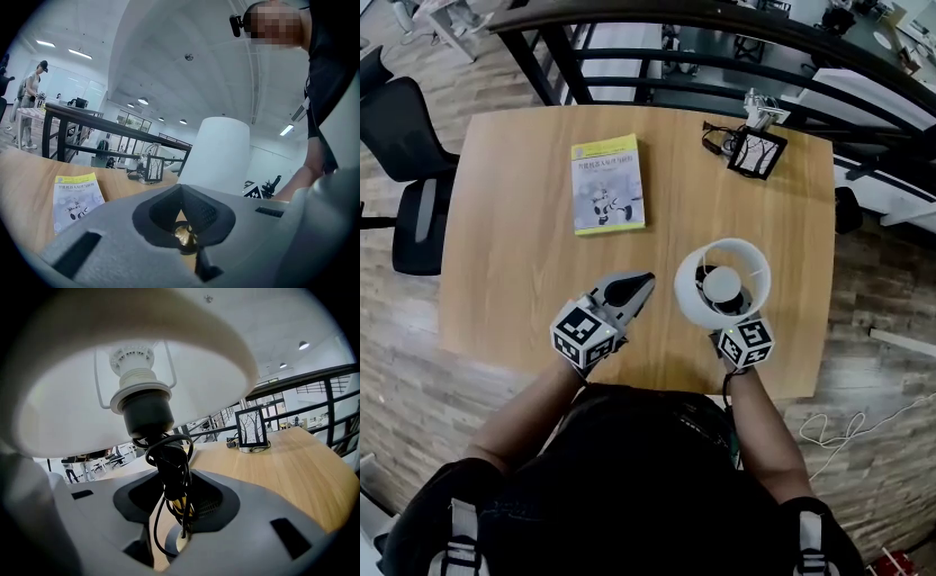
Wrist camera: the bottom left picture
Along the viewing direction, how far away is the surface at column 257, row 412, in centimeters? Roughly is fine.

25 cm

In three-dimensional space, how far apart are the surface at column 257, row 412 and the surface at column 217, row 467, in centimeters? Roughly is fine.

27 cm

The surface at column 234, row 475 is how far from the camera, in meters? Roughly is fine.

0.23 m

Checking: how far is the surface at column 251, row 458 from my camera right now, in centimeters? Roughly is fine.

26 cm

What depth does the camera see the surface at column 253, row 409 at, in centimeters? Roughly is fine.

27 cm

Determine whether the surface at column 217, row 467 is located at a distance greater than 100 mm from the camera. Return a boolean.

true

